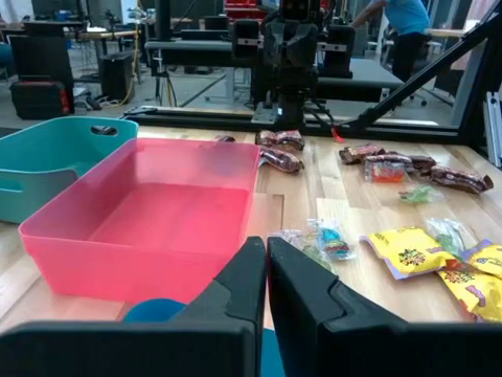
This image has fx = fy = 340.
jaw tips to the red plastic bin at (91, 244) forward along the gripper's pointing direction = 133 mm
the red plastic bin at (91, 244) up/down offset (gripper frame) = Down by 71 mm
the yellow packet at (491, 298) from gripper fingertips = 281 mm
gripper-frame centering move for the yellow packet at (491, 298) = Right by 207 mm, down by 127 mm
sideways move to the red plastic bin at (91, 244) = Left by 121 mm
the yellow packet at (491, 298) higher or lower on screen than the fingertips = Lower
